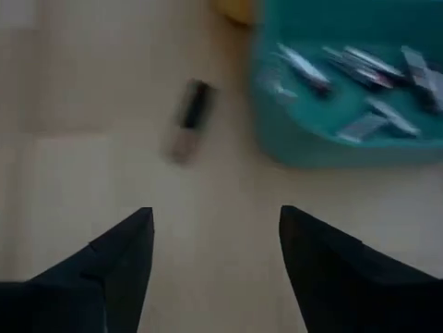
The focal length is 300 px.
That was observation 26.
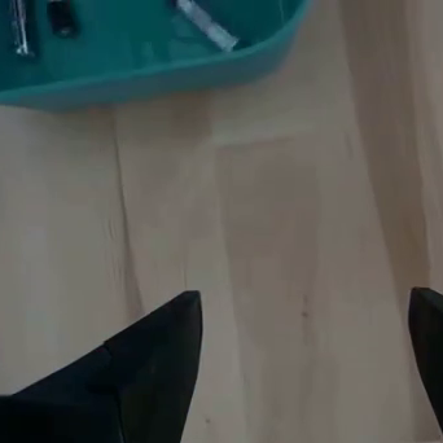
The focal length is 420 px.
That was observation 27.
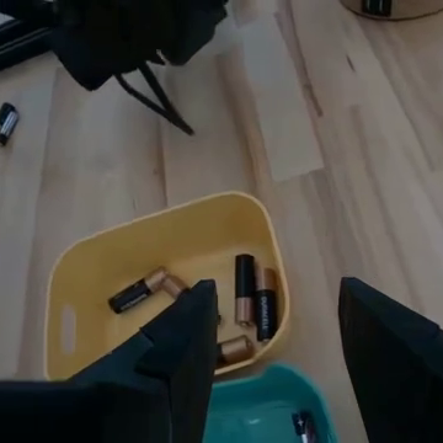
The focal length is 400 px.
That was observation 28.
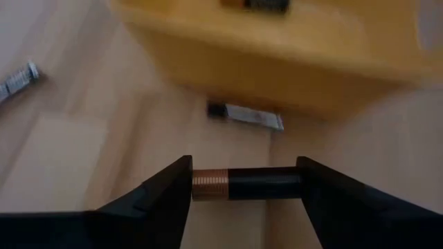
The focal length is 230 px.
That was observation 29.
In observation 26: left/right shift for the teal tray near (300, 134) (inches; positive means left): -1.6
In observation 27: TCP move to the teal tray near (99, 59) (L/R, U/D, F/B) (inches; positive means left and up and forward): (+3.4, +2.5, +4.7)
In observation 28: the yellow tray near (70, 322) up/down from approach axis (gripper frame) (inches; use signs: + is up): -4.0
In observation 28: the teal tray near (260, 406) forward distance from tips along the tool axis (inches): 3.7
